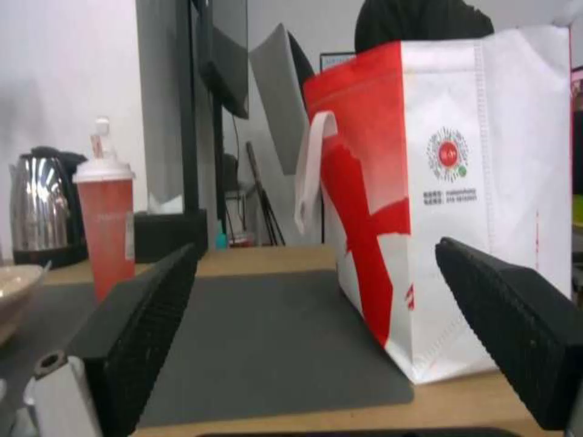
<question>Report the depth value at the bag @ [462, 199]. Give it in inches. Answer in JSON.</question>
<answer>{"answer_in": 13}</answer>
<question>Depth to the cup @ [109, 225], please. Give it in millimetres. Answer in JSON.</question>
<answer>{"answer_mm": 471}</answer>
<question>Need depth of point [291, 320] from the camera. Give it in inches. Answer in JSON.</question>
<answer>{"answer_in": 19}</answer>
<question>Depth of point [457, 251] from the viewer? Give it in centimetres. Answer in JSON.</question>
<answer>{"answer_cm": 11}</answer>
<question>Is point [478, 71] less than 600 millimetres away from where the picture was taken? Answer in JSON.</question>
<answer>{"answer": true}</answer>
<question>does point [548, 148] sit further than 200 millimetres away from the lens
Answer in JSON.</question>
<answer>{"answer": true}</answer>
